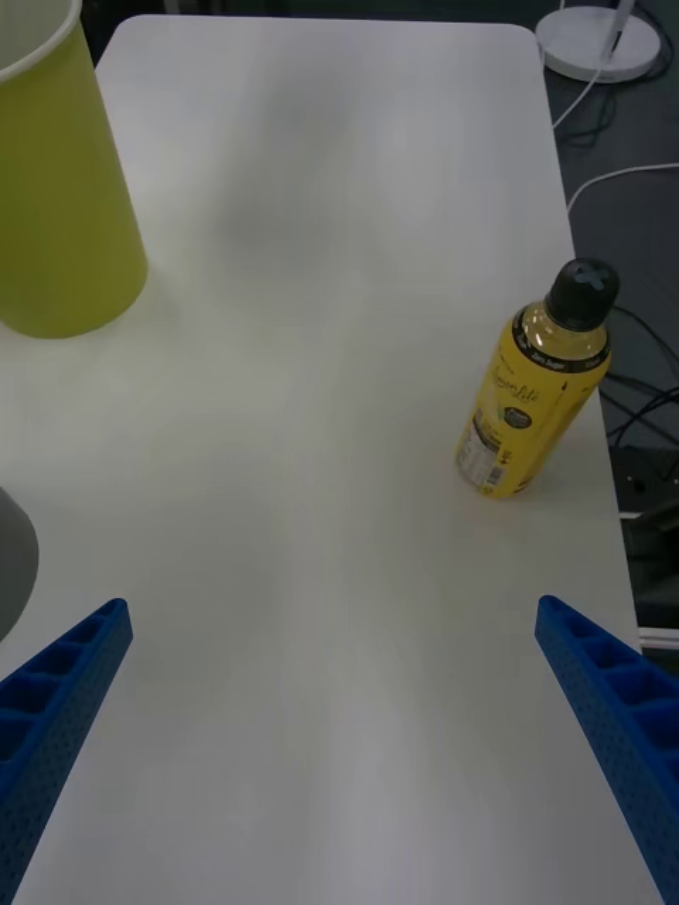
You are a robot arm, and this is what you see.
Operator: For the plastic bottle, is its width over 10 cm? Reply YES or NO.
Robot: NO
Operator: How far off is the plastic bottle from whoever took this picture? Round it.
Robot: 33 cm
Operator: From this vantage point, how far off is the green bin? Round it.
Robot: 42 cm
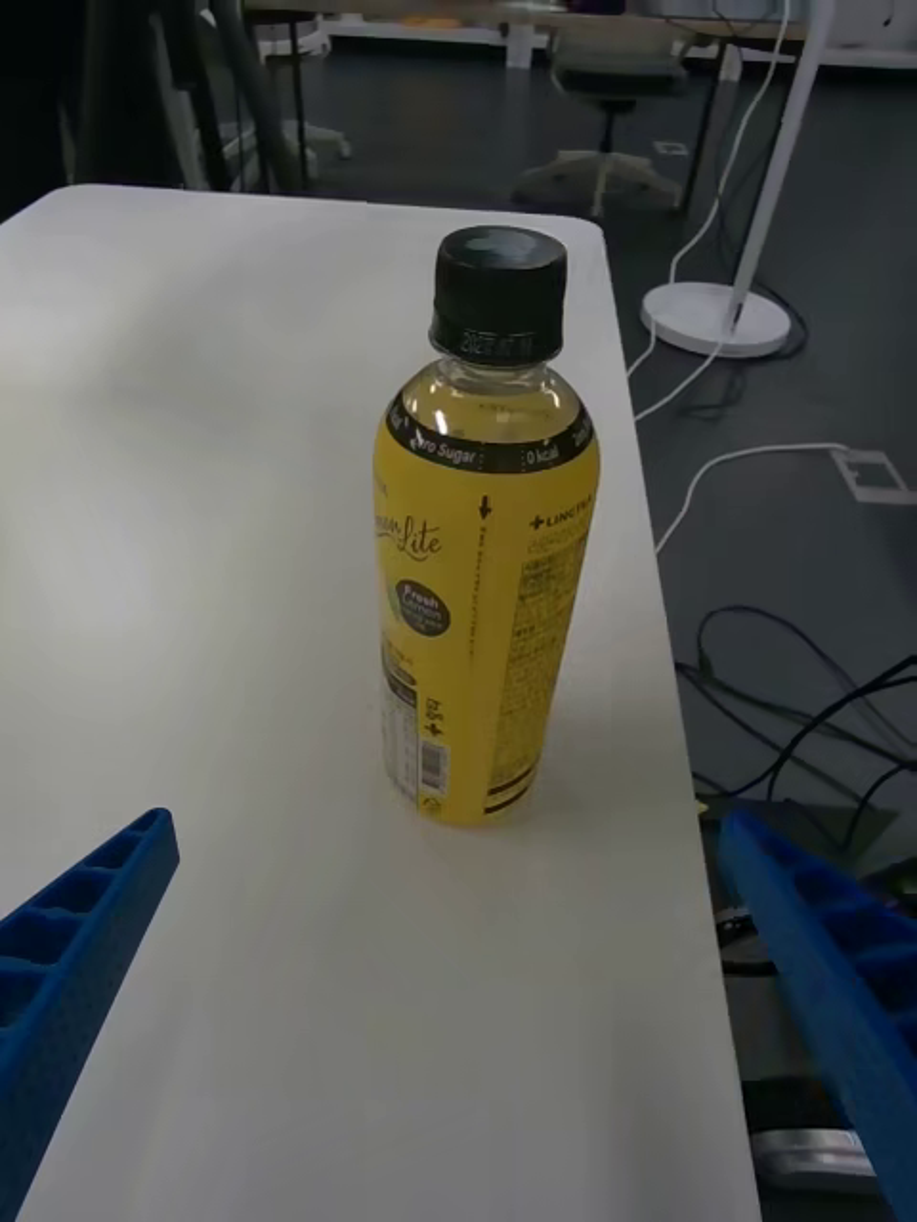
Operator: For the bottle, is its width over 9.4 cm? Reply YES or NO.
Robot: NO
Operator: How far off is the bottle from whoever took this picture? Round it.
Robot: 20 cm
